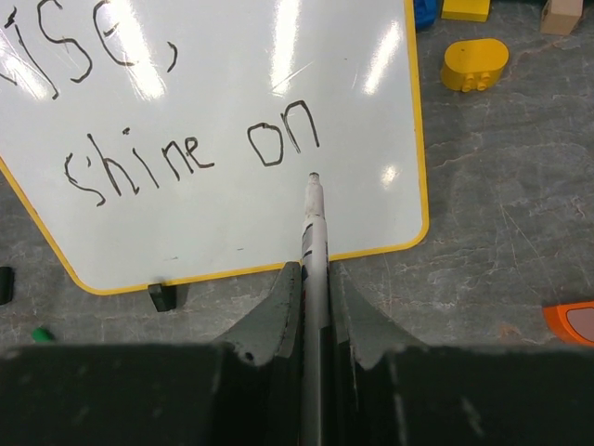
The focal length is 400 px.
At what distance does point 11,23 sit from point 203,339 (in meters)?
0.299

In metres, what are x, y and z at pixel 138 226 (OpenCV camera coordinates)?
(-0.143, 0.003, 0.373)

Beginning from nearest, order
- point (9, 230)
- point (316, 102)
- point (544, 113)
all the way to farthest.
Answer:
point (316, 102) < point (544, 113) < point (9, 230)

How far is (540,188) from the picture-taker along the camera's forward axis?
14.95 inches

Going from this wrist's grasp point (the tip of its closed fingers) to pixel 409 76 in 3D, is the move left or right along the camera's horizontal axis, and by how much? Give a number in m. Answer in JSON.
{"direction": "right", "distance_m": 0.073}

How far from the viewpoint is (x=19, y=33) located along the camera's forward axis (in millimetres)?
295

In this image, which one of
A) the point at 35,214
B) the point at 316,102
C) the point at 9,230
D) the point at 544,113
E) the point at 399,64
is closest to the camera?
the point at 399,64

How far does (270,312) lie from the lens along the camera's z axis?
0.095 metres

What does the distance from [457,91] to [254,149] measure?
0.244m

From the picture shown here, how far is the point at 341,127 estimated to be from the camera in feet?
1.021

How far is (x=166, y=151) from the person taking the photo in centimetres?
33.4

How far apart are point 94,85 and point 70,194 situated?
103 millimetres

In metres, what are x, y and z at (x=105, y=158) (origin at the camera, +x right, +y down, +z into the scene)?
(-0.158, -0.053, 0.341)

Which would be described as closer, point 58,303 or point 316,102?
point 316,102

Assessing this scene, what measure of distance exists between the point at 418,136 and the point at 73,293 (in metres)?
0.391

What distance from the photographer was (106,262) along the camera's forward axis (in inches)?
15.58

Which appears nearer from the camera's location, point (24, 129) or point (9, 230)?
point (24, 129)

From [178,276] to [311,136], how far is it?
0.194 meters

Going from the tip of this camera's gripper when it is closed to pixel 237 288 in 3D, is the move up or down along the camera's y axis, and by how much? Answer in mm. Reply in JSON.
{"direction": "down", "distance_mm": 49}

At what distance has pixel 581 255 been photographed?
1.169 feet

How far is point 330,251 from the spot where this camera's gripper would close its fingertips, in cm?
22.6

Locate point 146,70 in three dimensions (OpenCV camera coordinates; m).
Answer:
(-0.110, -0.113, 0.302)

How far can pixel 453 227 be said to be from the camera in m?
0.387

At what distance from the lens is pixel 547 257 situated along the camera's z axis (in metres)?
0.362

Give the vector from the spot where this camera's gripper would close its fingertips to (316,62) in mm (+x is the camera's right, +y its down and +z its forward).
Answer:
(5, -133, 139)

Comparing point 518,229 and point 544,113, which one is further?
point 544,113

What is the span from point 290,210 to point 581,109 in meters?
0.320
